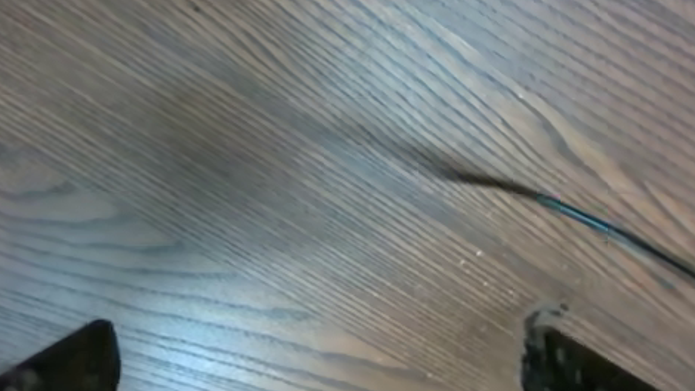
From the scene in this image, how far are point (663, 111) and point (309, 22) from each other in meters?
0.194

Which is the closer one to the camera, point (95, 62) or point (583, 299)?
point (95, 62)

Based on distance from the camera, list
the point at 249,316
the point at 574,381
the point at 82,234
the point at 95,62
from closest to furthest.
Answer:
1. the point at 574,381
2. the point at 95,62
3. the point at 82,234
4. the point at 249,316

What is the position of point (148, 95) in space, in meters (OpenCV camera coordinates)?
(-0.096, -0.048, 0.225)

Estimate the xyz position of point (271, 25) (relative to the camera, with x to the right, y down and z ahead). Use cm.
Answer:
(-3.6, -8.0, 22.4)

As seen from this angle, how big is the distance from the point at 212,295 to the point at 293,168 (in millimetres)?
82

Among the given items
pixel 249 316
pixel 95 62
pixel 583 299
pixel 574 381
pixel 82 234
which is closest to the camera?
pixel 574 381

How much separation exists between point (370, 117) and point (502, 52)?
0.074 meters

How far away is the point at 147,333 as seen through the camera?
0.258m

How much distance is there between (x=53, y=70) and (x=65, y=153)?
40mm

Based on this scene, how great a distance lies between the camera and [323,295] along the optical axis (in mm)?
265

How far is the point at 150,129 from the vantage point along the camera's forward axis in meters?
0.229

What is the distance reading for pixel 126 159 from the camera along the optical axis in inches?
9.10

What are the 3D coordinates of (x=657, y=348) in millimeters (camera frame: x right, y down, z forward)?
(190, 94, 305)

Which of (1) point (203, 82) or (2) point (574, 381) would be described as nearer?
(2) point (574, 381)

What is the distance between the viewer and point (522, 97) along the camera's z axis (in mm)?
250

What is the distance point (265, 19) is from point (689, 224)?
0.861 ft

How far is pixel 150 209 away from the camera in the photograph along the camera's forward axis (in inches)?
9.43

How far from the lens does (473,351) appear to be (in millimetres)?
288

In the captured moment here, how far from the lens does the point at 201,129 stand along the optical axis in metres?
0.232

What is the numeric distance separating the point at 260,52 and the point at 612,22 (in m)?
0.178

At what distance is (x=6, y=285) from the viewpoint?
9.46 inches

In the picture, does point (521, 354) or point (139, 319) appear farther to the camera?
point (521, 354)
